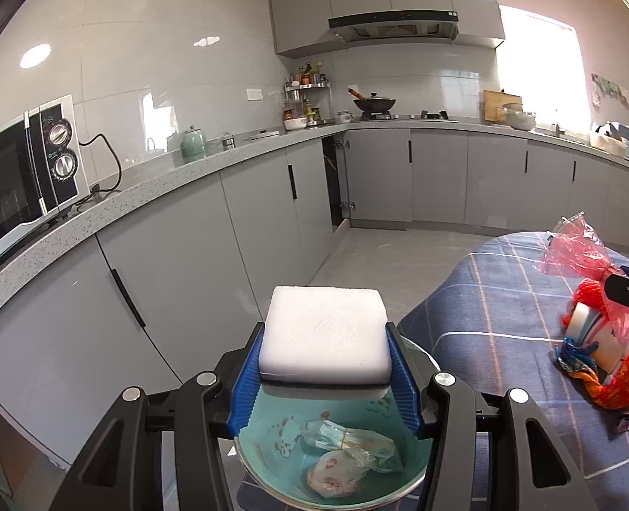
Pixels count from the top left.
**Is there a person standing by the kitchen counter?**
No, nobody is standing by the counter.

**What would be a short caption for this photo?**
Gripper holding a white block in a kitchen

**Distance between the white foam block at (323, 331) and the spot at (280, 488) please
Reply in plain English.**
The vector from the white foam block at (323, 331) to the spot at (280, 488) has a length of 19.0 cm.

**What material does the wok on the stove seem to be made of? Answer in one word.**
Metal

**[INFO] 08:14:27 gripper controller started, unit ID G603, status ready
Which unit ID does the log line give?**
The log line gives the unit ID G603.

